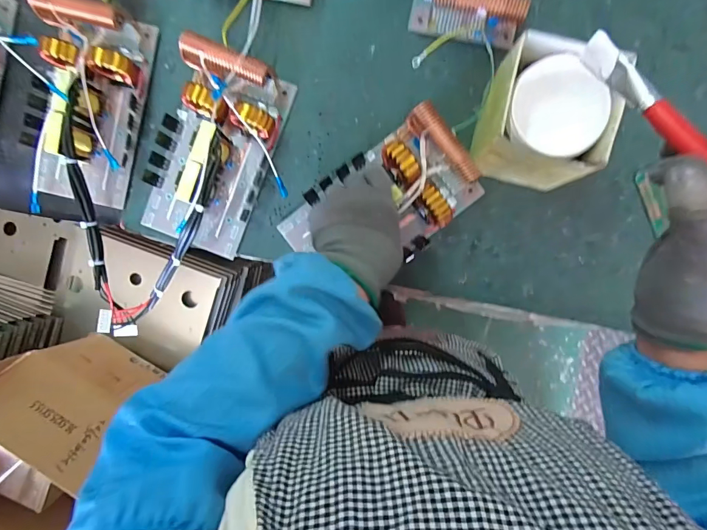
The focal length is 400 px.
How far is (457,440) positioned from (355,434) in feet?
0.190

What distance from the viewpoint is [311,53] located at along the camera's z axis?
1.675 ft

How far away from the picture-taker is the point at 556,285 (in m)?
0.500

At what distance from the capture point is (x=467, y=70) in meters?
0.517

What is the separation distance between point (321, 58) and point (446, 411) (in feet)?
1.456

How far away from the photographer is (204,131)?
0.444 m

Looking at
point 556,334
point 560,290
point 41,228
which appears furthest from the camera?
point 556,334

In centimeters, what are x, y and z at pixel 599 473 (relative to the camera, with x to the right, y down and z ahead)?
(12.9, 11.0, 20.8)

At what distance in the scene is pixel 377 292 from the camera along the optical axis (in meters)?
0.340

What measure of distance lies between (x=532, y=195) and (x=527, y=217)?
0.093 feet

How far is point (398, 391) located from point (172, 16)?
535 mm

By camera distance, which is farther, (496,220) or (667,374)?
(496,220)

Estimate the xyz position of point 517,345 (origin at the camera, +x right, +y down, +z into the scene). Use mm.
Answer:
(524, 261, 1282)

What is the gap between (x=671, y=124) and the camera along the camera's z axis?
28.0 centimetres

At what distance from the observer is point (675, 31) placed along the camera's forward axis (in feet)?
1.730

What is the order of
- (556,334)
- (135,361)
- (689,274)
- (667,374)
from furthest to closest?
1. (556,334)
2. (135,361)
3. (667,374)
4. (689,274)

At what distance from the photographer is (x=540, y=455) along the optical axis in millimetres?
218

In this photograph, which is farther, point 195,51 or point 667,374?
point 195,51

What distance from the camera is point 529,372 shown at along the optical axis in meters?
1.272

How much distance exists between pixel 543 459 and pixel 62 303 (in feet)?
2.908

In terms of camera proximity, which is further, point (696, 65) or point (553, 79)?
point (696, 65)

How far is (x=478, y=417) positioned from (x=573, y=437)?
2.15 inches

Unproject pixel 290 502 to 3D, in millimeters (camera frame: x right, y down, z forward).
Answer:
(-30, 114, 180)
